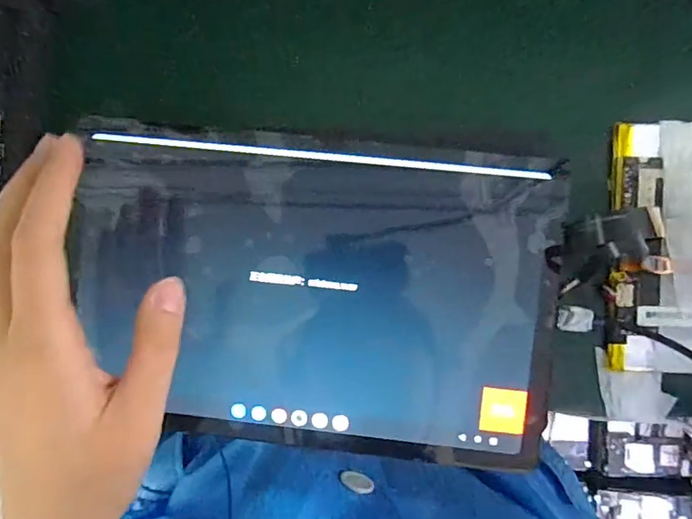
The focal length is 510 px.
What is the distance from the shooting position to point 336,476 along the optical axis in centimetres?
29.3

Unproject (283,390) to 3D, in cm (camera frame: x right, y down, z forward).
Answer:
(-3.2, 6.6, 24.9)

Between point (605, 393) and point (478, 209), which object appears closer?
point (478, 209)

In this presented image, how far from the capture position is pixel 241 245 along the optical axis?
24.9 centimetres

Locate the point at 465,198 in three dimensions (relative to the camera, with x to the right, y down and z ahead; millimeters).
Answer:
(57, -29, 256)

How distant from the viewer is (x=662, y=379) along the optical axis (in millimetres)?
283

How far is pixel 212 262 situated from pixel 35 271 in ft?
0.312

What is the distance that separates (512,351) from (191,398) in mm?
159

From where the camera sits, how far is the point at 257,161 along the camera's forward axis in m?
0.251

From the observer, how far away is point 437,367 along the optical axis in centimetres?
25.6

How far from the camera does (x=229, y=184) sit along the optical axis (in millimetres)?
249

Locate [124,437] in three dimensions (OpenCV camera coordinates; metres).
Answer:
(-0.081, 0.065, 0.175)

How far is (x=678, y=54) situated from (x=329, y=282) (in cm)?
23.6

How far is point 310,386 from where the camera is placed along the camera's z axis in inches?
9.86

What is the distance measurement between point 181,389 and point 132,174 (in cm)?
11.0

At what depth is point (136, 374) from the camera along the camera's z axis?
0.173 meters

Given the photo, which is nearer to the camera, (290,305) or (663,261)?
(290,305)

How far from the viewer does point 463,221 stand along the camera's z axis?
25.6cm

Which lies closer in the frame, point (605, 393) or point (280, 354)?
point (280, 354)

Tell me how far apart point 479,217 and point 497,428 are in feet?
0.337

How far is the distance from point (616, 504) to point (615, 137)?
29.76 inches
